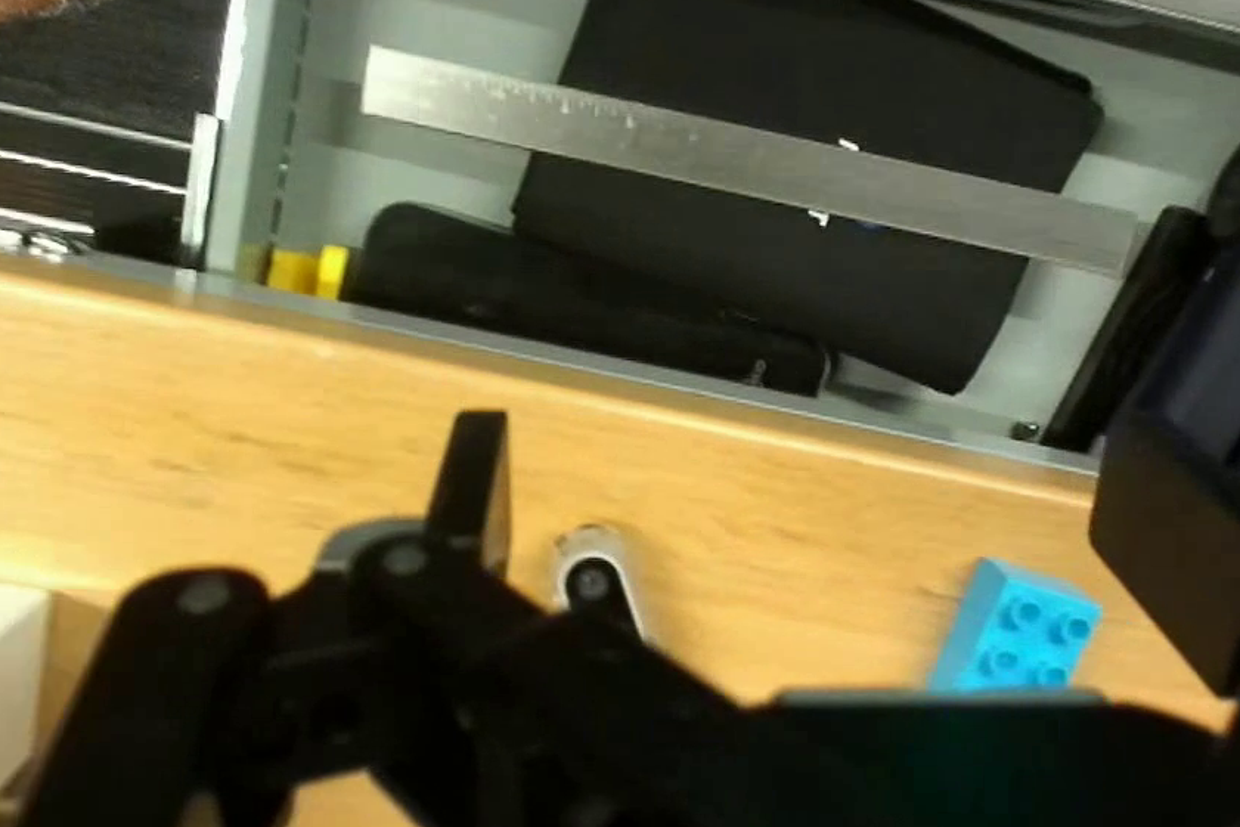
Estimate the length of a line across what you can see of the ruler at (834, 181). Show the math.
Physical span ≈ 33.6 cm
Edges: (367, 77), (1134, 249)
Apparent span = √((1134 − 367)² + (249 − 77)²) = 786 px
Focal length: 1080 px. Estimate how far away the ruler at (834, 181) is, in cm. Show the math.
Distance = focal length × physical span / apparent span = 1080 × 33.6 / 786 = 46.2 cm
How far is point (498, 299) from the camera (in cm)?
45.9
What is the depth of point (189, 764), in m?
0.084
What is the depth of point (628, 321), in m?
0.467
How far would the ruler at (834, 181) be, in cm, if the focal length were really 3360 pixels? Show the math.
Distance = focal length × physical span / apparent span = 3360 × 33.6 / 786 = 143.6 cm
